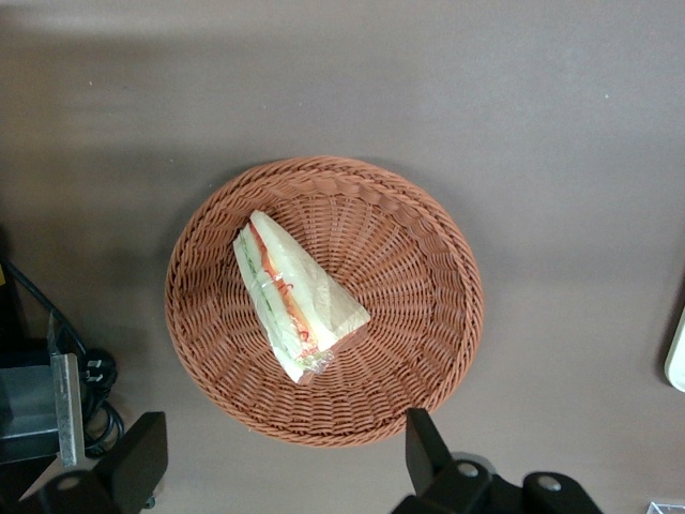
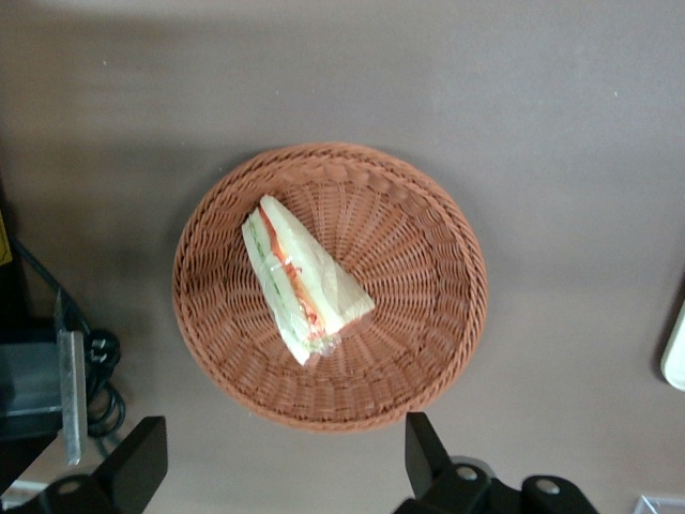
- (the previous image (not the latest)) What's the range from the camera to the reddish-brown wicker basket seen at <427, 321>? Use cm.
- About 42.1 cm
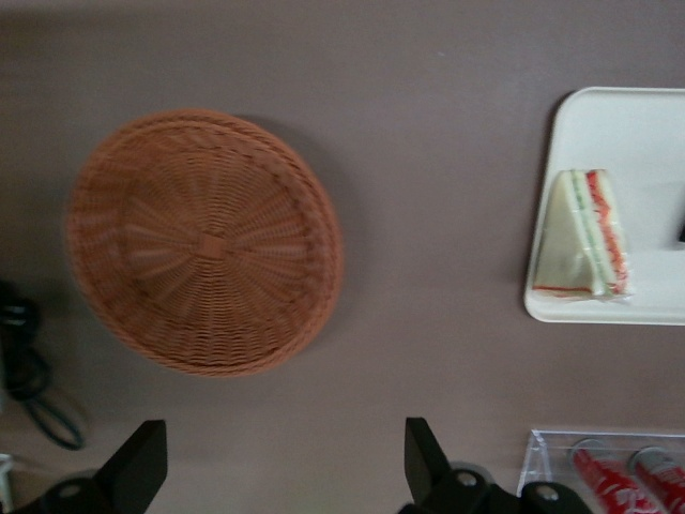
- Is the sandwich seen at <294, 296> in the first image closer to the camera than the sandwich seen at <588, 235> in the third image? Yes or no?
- Yes
